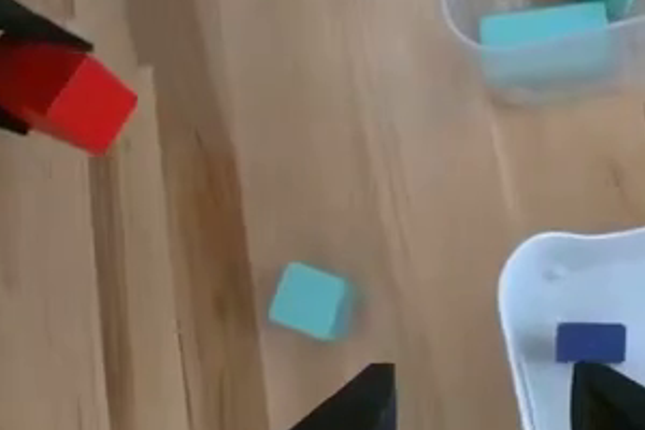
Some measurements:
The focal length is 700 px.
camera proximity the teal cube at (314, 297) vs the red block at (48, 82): The red block
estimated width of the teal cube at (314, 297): 3.6 cm
